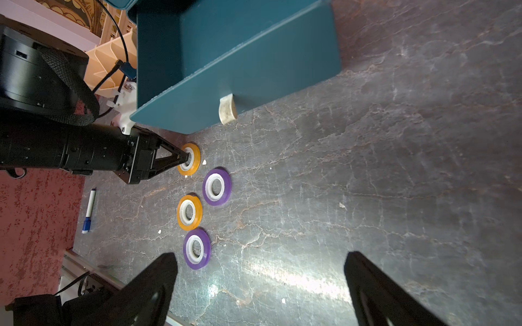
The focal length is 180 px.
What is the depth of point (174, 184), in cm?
34.6
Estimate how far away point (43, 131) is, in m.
0.180
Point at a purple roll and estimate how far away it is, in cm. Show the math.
Location: (226, 183)
Edges: (217, 167), (217, 205)
Span in the image = 205 - 167 = 38 px
Actual span: about 5.5 cm
Distance = focal length * actual span / span in the image = 180 * 5.5 / 38 = 26.1 cm
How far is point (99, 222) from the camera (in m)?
0.477
